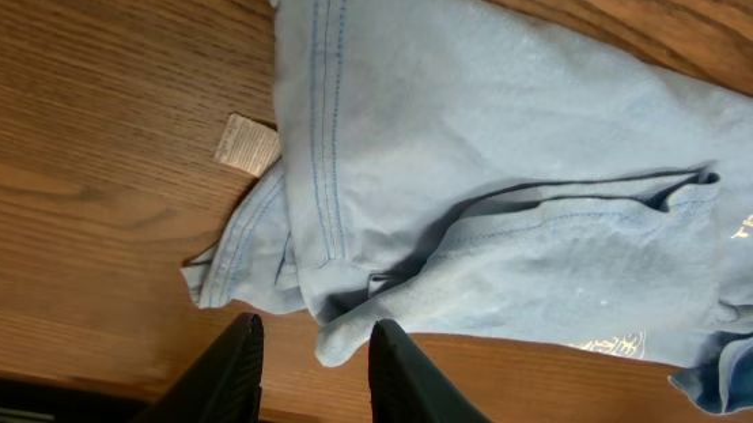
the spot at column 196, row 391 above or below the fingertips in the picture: below
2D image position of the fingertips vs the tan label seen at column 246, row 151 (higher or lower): lower
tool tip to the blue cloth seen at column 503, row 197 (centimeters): 13
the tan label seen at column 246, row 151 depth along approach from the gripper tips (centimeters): 11
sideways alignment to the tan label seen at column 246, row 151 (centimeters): left 3
